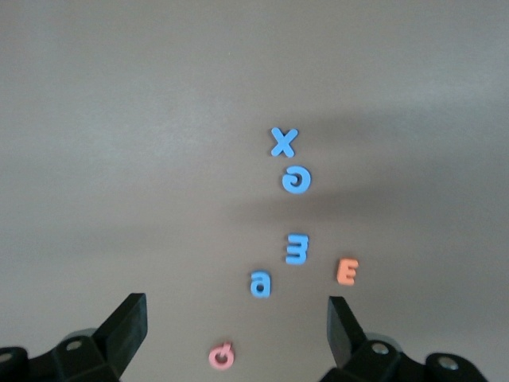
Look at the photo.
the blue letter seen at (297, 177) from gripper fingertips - 228 millimeters.
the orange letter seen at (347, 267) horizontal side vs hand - Right.
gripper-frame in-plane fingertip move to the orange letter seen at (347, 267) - Right: 122 millimeters and down: 47 millimeters.
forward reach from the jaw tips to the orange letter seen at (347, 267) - 216 millimeters.
